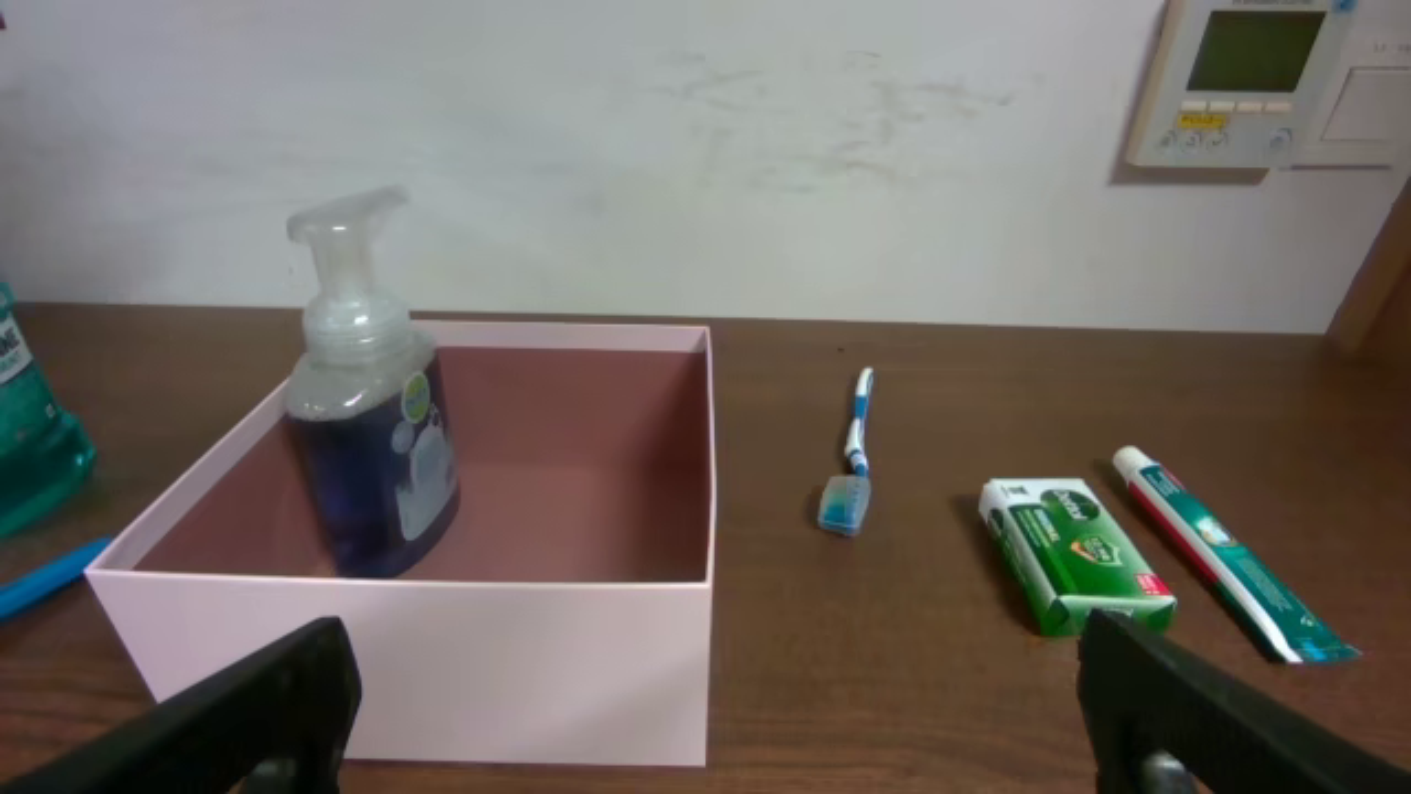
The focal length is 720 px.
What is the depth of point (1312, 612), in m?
0.335
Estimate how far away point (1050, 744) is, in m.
0.271
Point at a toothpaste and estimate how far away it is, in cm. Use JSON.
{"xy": [1301, 640], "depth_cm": 30.8}
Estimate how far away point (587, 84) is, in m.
0.539
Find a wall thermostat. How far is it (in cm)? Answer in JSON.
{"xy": [1246, 54], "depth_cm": 50.6}
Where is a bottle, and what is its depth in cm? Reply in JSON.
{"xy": [364, 398], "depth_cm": 29.7}
